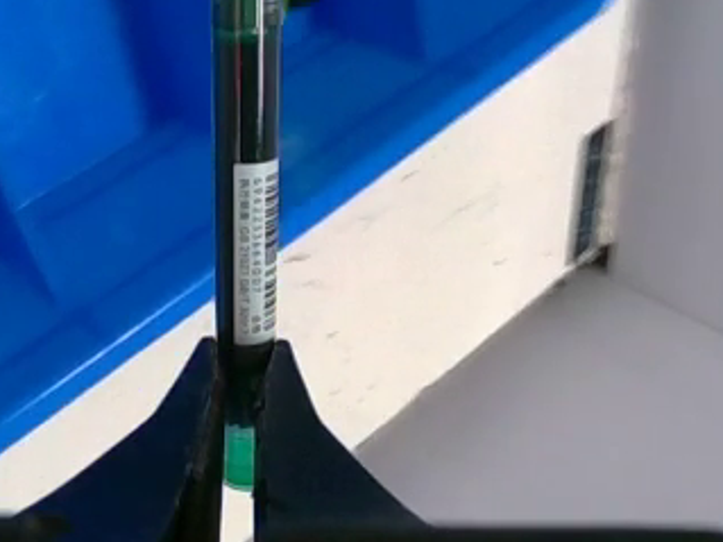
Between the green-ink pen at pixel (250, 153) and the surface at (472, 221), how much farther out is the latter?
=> Approx. 40.8cm
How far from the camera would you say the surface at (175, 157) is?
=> Approx. 30.8cm
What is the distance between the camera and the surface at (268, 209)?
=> Approx. 12.8cm
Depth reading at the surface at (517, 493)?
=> Approx. 58.9cm
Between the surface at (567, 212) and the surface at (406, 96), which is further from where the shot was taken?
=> The surface at (567, 212)
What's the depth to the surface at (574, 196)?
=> Approx. 62.0cm
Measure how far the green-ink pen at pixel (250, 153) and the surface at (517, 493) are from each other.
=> Approx. 50.6cm
